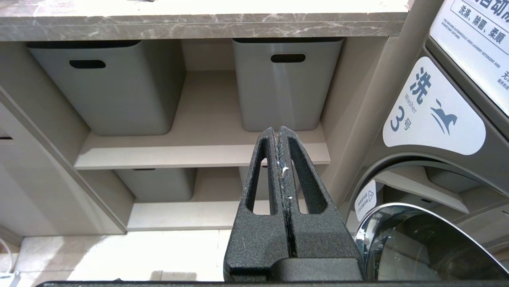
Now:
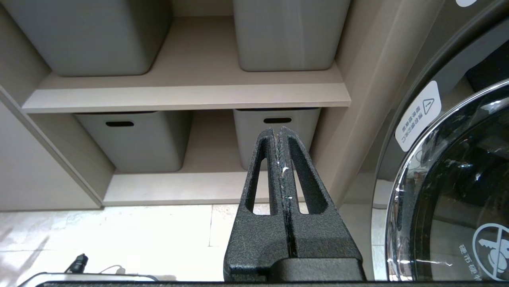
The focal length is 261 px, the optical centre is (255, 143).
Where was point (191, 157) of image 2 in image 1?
[199, 190]
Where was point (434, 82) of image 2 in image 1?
[374, 181]
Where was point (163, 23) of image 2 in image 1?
[178, 85]
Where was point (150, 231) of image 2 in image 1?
[167, 253]
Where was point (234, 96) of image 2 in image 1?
[238, 156]
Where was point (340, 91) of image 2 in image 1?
[322, 151]
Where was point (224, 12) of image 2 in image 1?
[228, 67]
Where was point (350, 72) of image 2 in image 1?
[331, 135]
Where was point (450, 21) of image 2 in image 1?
[381, 149]
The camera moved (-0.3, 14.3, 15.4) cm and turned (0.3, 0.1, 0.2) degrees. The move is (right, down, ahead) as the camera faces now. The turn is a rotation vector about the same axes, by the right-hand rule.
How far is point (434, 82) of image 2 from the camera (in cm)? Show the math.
Same point in image 1: (374, 181)
Lens distortion: small
With the camera's turn undone = (374, 181) rotated by (-0.3, -0.1, -0.2) degrees = (374, 182)
Parallax in y = 182 − 82 = 100 px
Pixels from centre = 182 − 143 = 39 px
Depth = (focal length × move down − pixels from centre × move ahead) / parallax = (261 × 14.3 − 39 × 15.4) / 100 = (3732.3 − 600.6) / 100 = 3131.7 / 100 = 31.3 cm
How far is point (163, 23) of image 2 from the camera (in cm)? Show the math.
Same point in image 1: (178, 85)
Lens distortion: small
With the camera's turn undone = (178, 85) rotated by (-0.3, -0.1, -0.2) degrees = (177, 87)
Parallax in y = 87 − 23 = 64 px
Pixels from centre = 87 − 143 = -56 px
Depth = (focal length × move down − pixels from centre × move ahead) / parallax = (261 × 14.3 − (-56) × 15.4) / 64 = (3732.3 − (-862.4)) / 64 = 4594.7 / 64 = 71.8 cm
